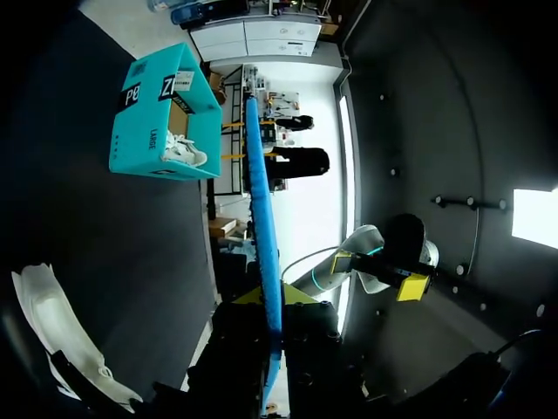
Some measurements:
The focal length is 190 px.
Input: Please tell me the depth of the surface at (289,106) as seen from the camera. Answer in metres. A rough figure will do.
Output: About 3.06 metres from the camera.
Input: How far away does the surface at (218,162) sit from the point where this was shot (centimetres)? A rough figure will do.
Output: That's 64 centimetres.
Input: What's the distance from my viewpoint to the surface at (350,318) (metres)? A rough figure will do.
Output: I'd say 3.18 metres.
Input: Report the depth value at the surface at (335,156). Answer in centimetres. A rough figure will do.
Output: Looks like 324 centimetres.
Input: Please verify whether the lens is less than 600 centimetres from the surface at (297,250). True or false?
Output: True.
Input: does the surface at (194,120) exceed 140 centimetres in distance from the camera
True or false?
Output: False.
